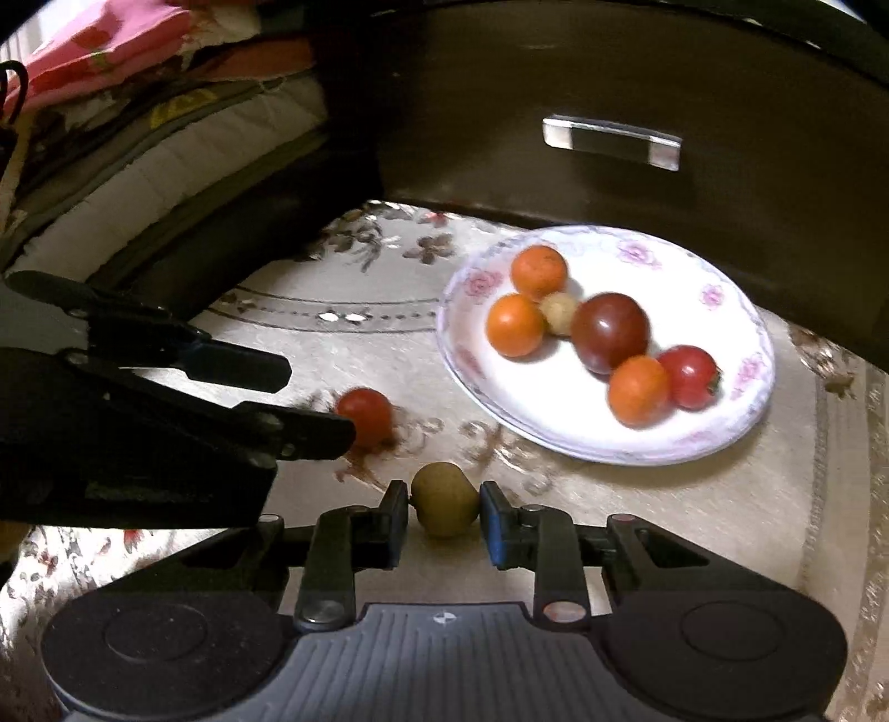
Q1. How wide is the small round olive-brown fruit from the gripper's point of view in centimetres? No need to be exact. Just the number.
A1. 2

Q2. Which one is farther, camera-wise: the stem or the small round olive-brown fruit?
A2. stem

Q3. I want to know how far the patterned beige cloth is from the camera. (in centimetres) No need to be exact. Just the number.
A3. 16

